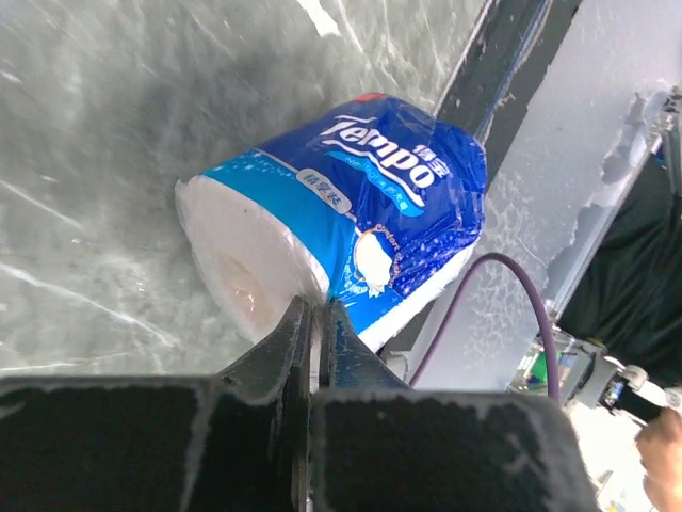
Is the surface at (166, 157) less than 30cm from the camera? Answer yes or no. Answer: yes
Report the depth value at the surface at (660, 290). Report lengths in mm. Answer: 887mm
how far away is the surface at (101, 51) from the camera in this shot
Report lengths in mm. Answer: 164mm
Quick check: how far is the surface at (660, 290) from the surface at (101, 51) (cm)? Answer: 107.7cm
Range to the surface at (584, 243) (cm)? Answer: 64.4cm
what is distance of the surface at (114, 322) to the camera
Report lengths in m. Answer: 0.214m
